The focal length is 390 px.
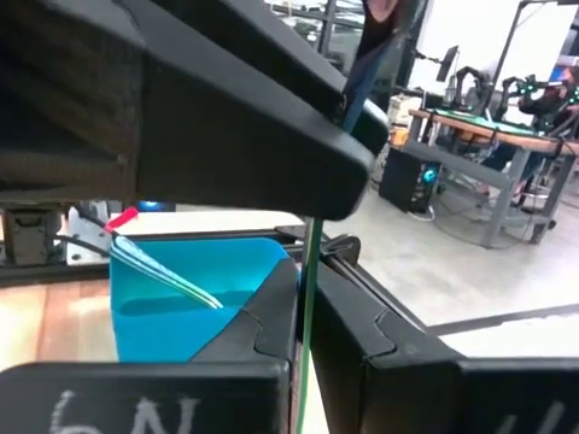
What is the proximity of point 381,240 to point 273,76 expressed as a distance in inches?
113.16

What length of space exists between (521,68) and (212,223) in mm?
3946

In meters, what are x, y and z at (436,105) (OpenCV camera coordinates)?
(1.396, -1.067, 3.786)

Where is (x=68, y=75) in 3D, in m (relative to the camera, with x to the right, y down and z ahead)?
(-0.033, -0.021, 0.057)

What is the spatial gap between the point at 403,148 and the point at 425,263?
1352mm

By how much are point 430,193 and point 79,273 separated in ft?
11.154

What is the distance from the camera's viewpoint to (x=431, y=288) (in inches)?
91.04

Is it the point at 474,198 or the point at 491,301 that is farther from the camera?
the point at 474,198

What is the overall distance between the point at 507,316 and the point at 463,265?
55.6cm

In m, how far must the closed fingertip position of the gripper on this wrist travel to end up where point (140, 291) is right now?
0.344

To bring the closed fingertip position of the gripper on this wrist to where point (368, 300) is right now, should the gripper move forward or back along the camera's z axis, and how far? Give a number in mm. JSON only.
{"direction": "back", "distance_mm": 30}

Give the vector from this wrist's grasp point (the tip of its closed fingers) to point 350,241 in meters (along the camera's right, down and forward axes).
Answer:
(0.084, 0.019, 0.472)

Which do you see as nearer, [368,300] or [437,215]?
[368,300]

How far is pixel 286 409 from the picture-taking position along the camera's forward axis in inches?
1.39

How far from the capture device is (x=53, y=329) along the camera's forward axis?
0.360 meters

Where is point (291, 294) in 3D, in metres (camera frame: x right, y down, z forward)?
(0.000, 0.016, 0.082)

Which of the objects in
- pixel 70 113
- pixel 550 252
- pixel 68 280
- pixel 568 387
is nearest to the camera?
pixel 568 387

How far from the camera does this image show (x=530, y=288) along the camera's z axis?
8.186ft

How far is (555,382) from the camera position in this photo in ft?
0.118

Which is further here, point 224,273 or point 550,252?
point 550,252

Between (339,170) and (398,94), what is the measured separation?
5441mm

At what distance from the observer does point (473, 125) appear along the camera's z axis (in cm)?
303.5

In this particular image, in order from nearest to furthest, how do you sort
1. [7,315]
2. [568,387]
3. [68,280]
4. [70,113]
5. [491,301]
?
[568,387] < [70,113] < [7,315] < [68,280] < [491,301]

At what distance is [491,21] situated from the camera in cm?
372.8

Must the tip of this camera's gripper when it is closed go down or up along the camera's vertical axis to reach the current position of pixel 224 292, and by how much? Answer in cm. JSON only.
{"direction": "down", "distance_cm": 7.3}

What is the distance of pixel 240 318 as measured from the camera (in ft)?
0.229

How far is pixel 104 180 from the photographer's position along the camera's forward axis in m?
0.066
